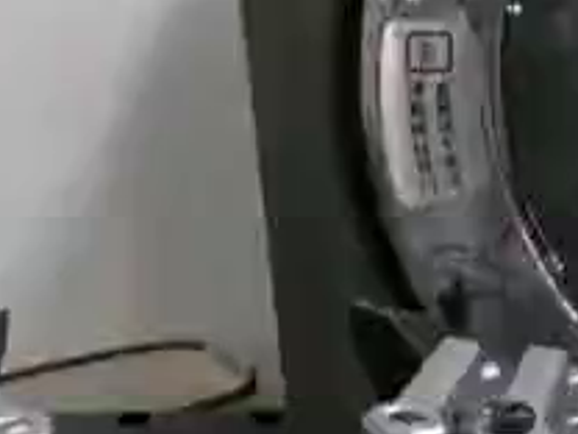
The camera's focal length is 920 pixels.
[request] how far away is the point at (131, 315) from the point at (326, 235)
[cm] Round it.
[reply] 90
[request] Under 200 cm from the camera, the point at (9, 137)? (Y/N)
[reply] Y
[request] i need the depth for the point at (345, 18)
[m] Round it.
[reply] 0.53
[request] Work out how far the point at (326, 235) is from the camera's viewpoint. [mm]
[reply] 575
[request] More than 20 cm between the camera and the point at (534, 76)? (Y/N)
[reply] Y
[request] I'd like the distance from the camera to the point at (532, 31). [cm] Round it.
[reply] 52
